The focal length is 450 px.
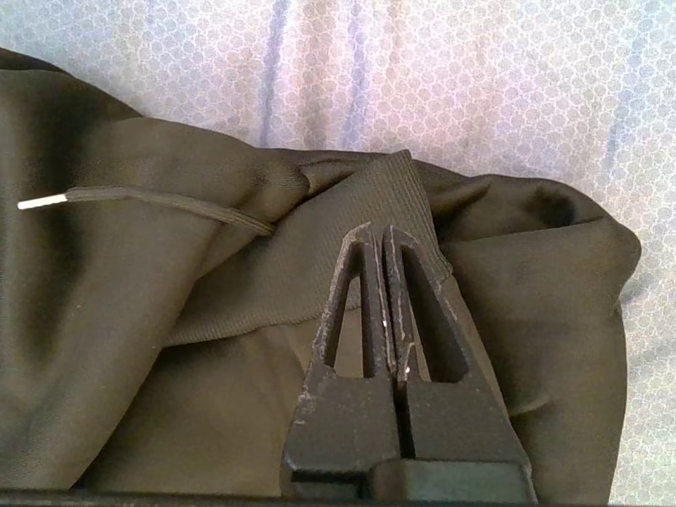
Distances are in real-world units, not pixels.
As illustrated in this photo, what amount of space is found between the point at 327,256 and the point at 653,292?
17.7cm

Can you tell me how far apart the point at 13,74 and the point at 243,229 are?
121 millimetres

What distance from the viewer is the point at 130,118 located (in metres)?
0.24

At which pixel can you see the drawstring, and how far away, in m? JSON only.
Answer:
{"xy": [189, 204], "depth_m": 0.192}

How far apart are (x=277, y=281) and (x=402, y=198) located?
67 millimetres

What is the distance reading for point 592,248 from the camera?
0.18 metres

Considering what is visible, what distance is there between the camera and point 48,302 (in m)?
0.19

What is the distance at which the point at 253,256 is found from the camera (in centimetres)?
21.2

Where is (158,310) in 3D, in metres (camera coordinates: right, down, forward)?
(-0.075, 0.024, 0.190)

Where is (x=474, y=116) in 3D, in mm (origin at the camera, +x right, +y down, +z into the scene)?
(71, -71, 235)

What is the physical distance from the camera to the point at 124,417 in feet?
0.69

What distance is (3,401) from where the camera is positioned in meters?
0.19

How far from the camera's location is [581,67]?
0.23m

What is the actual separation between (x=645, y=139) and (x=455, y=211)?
0.11 m

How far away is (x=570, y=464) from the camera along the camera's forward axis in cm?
19.1
